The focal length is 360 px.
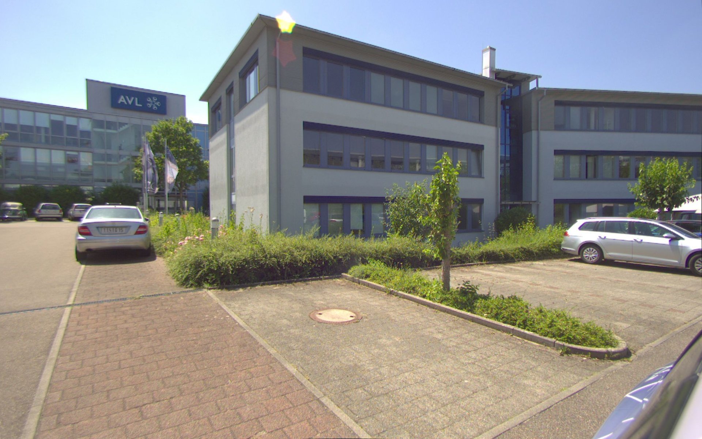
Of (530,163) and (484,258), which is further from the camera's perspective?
(530,163)

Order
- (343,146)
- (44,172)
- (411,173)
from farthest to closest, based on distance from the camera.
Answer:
(44,172) > (411,173) > (343,146)

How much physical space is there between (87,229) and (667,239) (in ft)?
50.9

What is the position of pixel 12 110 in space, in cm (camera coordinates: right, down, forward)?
(-3320, -1002, 3616)

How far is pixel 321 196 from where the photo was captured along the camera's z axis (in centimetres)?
1662

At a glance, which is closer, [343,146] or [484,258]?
[484,258]

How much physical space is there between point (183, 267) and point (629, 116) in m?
30.0

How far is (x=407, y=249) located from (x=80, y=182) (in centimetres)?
4303

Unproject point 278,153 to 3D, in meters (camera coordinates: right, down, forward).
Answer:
(-2.85, -2.51, 15.33)

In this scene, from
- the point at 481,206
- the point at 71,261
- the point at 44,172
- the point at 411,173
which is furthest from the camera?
the point at 44,172

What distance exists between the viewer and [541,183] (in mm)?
23974

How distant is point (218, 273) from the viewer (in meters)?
6.59

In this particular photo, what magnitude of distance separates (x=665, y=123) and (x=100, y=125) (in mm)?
54601

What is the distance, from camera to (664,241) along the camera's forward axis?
33.1 ft

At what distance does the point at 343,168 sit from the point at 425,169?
5.33 meters

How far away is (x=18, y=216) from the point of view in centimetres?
2870

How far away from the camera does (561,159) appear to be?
24.6 m

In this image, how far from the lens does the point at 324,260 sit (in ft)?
26.3

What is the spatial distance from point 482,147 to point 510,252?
12.6 meters

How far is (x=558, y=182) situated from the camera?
24278mm

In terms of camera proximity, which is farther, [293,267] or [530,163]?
[530,163]

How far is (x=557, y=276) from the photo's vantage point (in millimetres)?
8731

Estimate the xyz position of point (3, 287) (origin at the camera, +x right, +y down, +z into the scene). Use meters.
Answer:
(-6.02, 1.22, 6.38)
